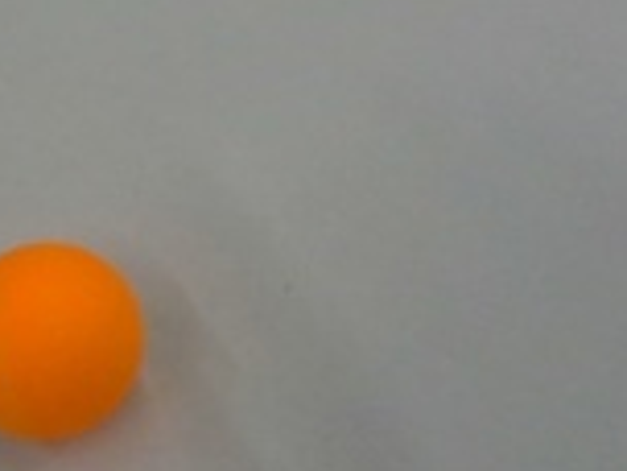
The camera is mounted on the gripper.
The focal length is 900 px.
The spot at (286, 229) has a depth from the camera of 228 millimeters.
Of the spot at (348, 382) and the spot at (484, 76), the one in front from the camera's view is the spot at (348, 382).
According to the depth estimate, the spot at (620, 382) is 215 millimeters from the camera.
